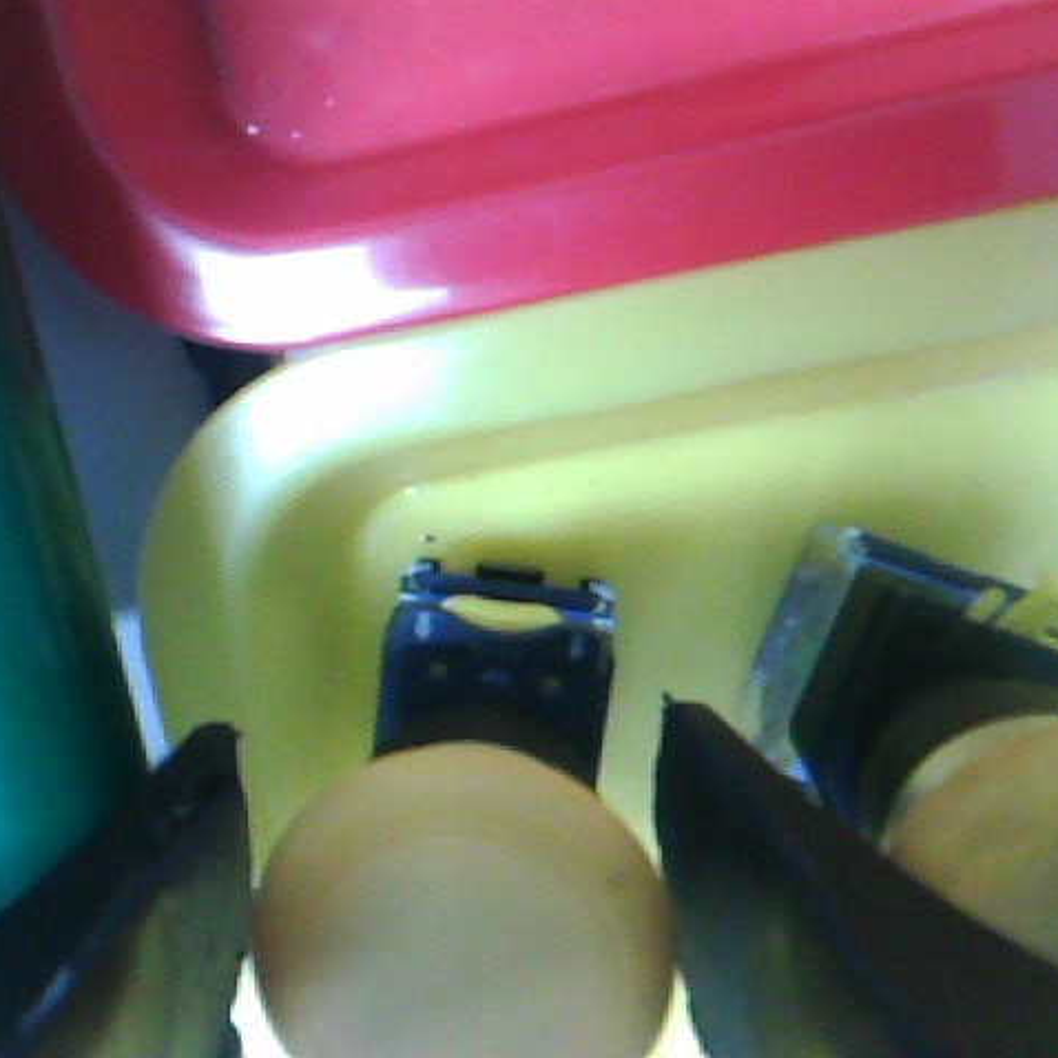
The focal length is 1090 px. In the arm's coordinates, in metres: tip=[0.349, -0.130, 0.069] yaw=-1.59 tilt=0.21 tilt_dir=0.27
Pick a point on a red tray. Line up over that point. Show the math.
Red tray: at (273, 171)
Going straight down, the gripper lands at: (468, 800)
Gap right in the picture ≈ -0.028 m
Gap up in the picture ≈ 0.072 m
Picture right, in the arm's axes = (cos(yaw), sin(yaw)) = (cos(-1.59), sin(-1.59)) = (-0.019, -1.000)
Picture up, in the arm's axes = (-sin(yaw), cos(yaw)) = (1.000, -0.019)
Move = gap right × picture right + gap up × picture up = -0.028 × (-0.019, -1.000) + 0.072 × (1.000, -0.019) = (0.073, 0.027) m
Target = tip + move = (0.349, -0.130) + (0.073, 0.027) = (0.422, -0.103) m
Distance to move = √(0.073² + 0.027²) = 0.078 m
Lined up already (within 0.02 m)? 0.078 ≥ 0.02, so no
